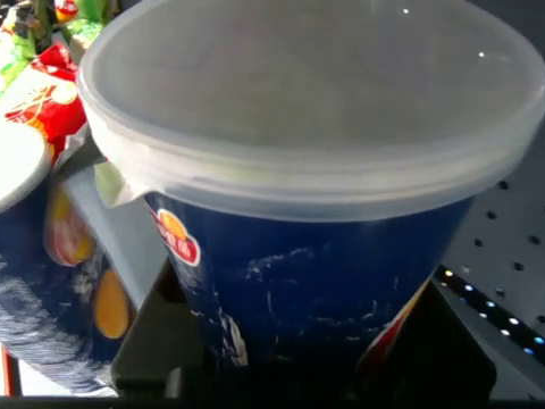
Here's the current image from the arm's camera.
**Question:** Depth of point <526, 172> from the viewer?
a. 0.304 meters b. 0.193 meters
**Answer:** b

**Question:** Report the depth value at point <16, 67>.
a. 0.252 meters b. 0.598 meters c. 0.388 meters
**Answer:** b

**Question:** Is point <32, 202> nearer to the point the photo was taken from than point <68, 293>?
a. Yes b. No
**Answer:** a

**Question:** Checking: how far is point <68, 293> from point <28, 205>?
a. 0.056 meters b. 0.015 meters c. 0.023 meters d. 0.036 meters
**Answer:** a

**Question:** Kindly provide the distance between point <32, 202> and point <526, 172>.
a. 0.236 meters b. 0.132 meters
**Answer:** a

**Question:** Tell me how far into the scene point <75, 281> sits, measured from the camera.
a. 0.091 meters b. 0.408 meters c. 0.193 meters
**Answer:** c

